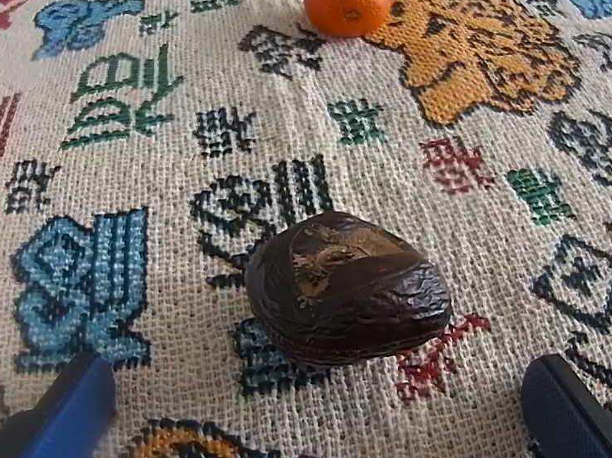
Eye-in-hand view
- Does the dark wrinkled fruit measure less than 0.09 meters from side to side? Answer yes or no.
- Yes.
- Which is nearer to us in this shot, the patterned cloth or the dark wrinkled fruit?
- The dark wrinkled fruit is the nearer one.
